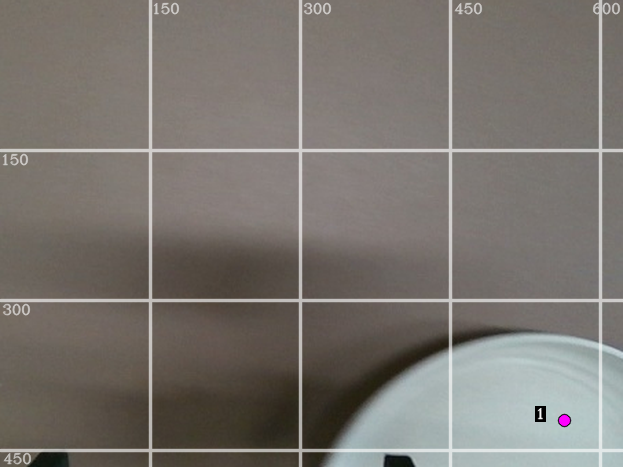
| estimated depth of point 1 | 258 millimeters |
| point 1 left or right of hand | right |
